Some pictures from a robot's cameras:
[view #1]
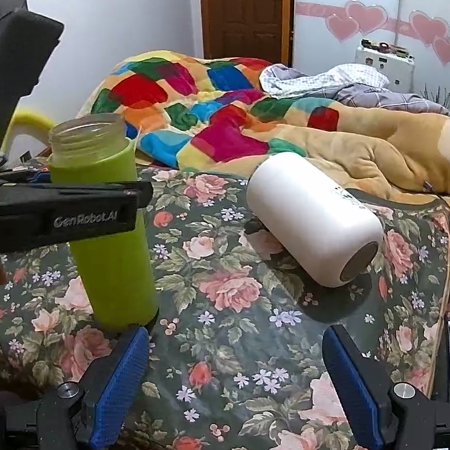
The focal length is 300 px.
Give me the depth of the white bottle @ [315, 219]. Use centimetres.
Approximately 25 cm.
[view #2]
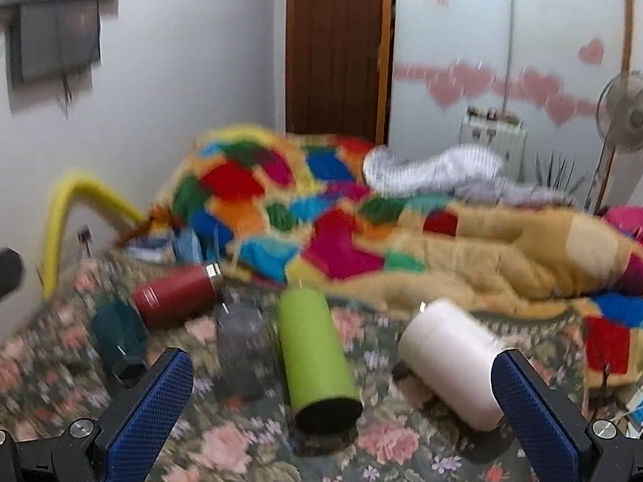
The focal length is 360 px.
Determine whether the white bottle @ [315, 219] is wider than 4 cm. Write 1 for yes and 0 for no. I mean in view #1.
1
